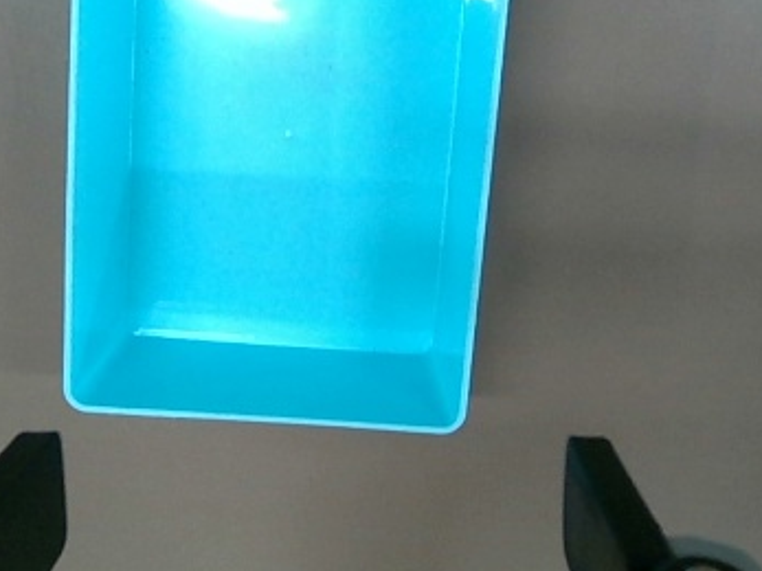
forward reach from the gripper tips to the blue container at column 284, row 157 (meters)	0.427
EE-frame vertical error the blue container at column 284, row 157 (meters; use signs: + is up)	+0.029
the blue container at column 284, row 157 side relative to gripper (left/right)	left
